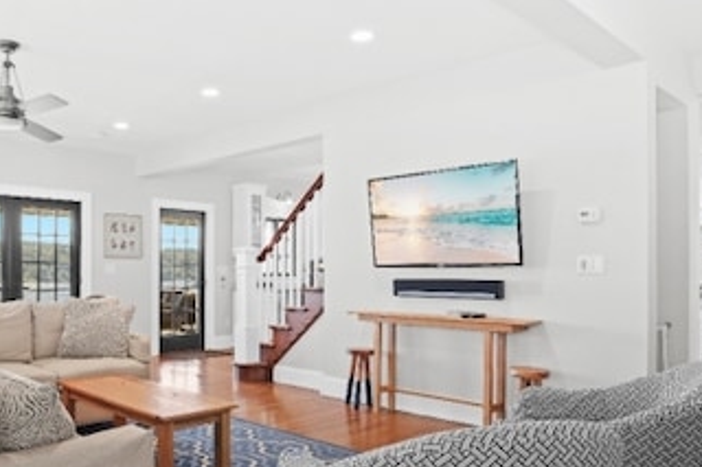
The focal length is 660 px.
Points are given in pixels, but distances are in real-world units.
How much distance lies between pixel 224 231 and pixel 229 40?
512 cm

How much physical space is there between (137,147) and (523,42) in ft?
16.2

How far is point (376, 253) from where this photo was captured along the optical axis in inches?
224

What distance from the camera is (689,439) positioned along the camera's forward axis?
7.59ft

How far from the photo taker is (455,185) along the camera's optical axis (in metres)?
5.26

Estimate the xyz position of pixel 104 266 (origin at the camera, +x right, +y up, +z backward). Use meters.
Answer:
(-3.12, -0.41, -7.94)

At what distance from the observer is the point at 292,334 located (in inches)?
260

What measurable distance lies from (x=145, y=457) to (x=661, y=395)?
6.33ft

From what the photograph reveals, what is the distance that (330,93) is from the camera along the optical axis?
19.5ft

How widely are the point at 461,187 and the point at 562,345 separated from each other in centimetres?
134

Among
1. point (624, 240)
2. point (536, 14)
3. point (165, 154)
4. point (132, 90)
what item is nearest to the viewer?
point (536, 14)

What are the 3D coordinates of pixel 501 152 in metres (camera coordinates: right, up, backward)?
(1.07, 0.59, -5.21)

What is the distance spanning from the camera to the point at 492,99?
5252 millimetres

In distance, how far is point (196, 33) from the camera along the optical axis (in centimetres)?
436

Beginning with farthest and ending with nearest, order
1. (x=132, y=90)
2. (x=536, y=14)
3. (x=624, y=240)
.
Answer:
(x=132, y=90)
(x=624, y=240)
(x=536, y=14)

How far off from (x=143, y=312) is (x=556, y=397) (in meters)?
6.72

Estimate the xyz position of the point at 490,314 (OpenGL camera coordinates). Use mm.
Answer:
(1014, -624, -5199)

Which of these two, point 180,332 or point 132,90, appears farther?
point 180,332

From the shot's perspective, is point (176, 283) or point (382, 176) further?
point (176, 283)

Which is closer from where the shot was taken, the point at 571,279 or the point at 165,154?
the point at 571,279

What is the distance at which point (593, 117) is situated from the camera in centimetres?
479

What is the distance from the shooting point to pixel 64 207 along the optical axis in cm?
777

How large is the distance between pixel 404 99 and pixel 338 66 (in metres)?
0.72
